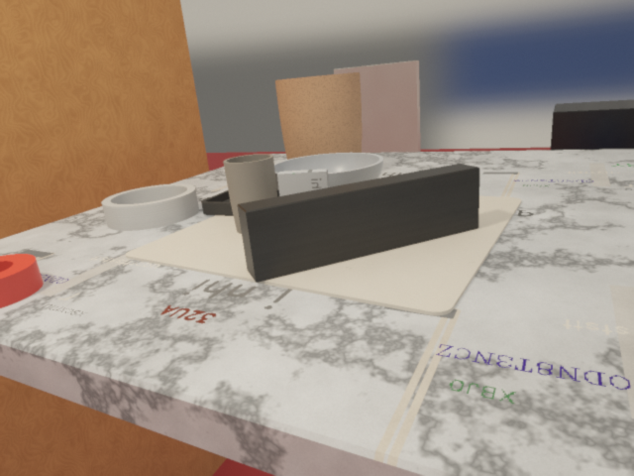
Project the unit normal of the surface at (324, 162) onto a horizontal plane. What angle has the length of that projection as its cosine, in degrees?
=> around 16°
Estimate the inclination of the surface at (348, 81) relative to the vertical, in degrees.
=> around 0°
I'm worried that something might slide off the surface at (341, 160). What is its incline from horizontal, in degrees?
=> around 76°
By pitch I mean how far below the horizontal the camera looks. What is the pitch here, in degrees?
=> around 19°
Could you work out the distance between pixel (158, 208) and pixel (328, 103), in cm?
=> around 21.4 centimeters
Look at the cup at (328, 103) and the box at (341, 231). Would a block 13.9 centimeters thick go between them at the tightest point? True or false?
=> true
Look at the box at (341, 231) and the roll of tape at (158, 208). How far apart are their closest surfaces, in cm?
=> around 17.0 centimeters
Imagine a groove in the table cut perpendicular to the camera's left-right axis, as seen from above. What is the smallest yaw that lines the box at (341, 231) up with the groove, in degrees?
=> around 70°
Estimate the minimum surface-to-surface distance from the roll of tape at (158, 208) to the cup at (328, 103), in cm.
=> around 12.1 centimeters
